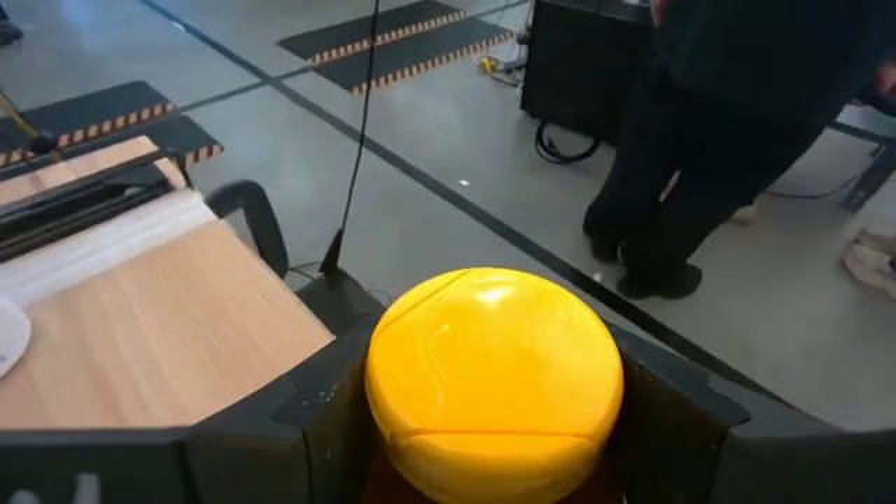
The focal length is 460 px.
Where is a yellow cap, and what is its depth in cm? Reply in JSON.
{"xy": [496, 366], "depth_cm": 7.8}
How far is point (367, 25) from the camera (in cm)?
321.1
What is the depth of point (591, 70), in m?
2.001
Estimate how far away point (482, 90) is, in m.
2.587
